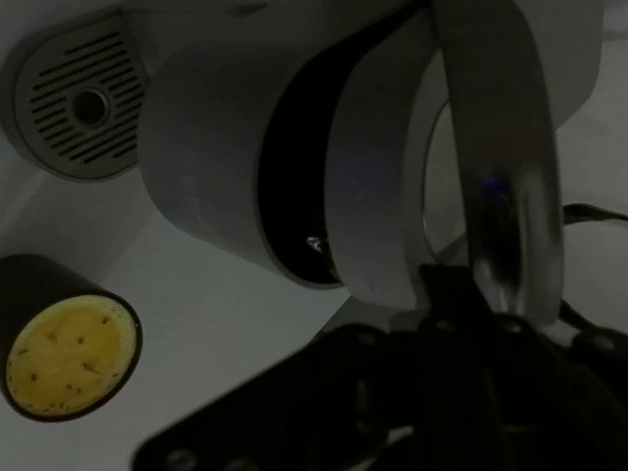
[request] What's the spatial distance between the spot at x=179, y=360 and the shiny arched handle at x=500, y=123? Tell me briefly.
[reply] 47.4 cm or so.
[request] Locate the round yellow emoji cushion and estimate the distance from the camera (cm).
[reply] I can't answer that: there isn't a round yellow emoji cushion in the photo.
